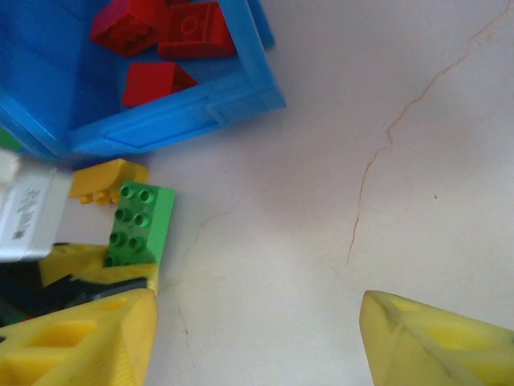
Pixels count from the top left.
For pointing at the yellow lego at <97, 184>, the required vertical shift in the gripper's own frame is down.
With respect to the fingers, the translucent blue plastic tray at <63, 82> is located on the left.
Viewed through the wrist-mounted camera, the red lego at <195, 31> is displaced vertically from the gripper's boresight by 0.07 m up.
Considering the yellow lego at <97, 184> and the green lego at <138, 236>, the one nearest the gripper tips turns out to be the green lego.
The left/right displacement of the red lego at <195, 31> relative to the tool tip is 0.05 m to the left.
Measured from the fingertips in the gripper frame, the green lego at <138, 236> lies 0.08 m to the left, 0.05 m down and 0.11 m forward.
